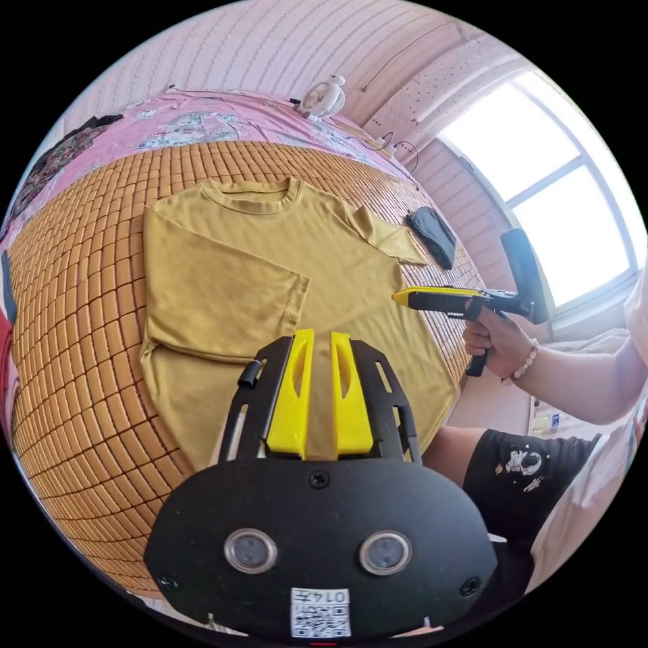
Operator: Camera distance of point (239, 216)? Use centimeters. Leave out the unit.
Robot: 33.6
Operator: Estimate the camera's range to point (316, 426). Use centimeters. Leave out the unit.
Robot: 28.4
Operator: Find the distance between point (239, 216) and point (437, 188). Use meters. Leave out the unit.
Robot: 2.284
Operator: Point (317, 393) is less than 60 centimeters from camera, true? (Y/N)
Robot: Y
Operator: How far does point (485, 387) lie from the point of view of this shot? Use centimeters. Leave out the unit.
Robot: 162.2
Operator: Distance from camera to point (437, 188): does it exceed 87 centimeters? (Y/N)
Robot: Y
